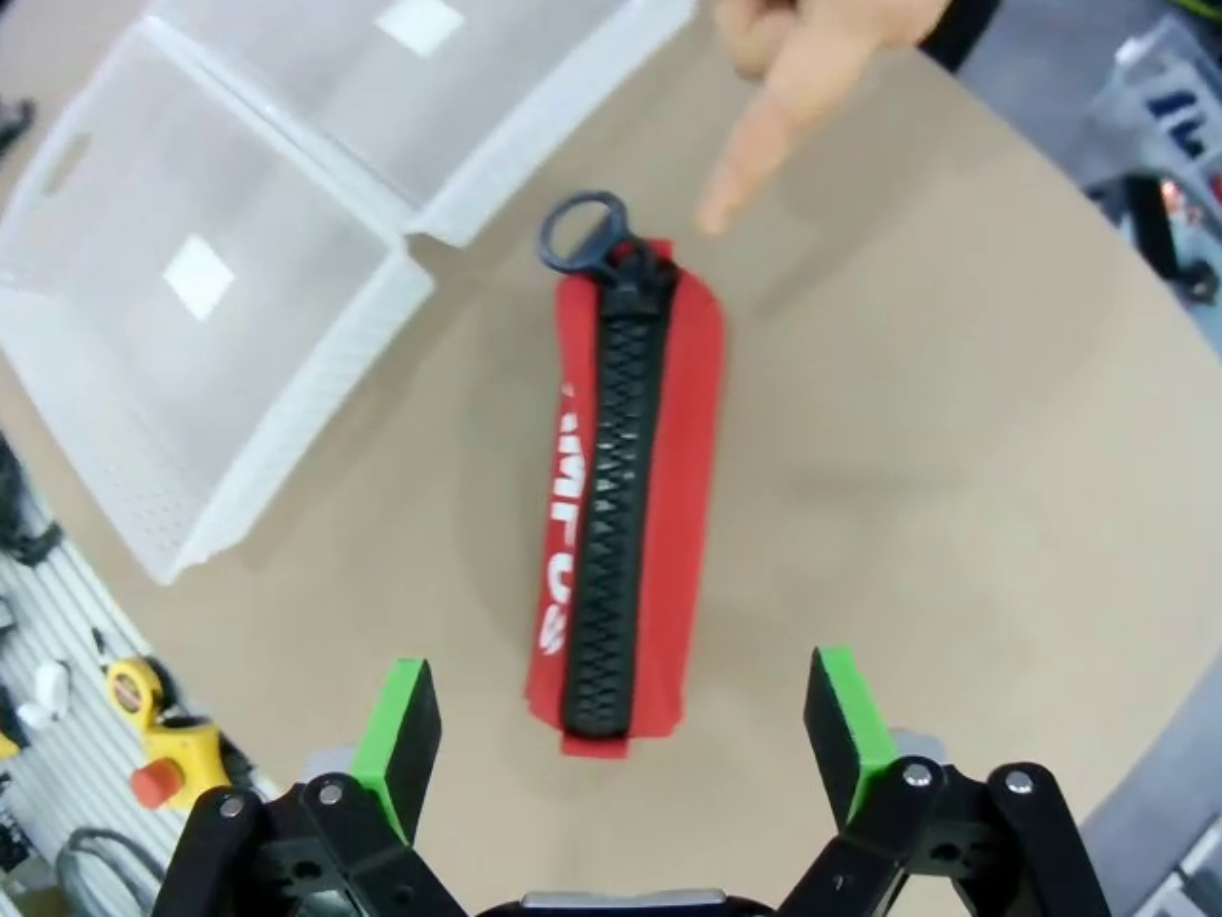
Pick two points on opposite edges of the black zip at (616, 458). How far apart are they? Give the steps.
Real span ≈ 19.8 cm
Edge pixels: (587, 736), (639, 244)
Span in pixels = √((639 − 587)² + (736 − 244)²) = 495 px
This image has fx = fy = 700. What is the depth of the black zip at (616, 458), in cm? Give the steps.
Distance from the camera = focal length × real span / span in pixels = 700 × 19.8 / 495 = 28.0 cm
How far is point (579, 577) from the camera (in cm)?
25.0
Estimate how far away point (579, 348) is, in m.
0.262
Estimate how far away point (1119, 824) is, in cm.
113.8
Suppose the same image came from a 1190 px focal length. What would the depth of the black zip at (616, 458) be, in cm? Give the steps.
Distance from the camera = focal length × real span / span in pixels = 1190 × 19.8 / 495 = 47.6 cm
